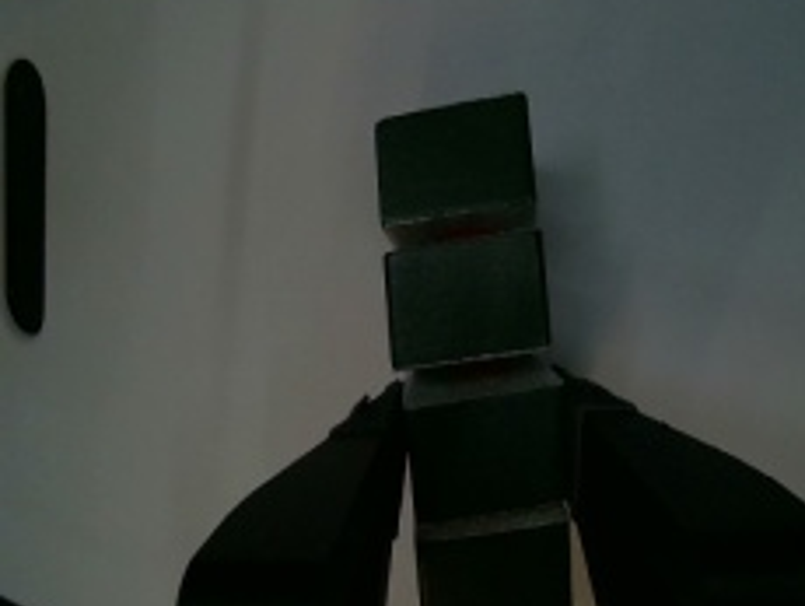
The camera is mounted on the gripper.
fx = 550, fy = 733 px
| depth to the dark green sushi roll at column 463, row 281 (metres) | 0.11 |
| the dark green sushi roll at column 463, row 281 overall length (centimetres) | 3 |
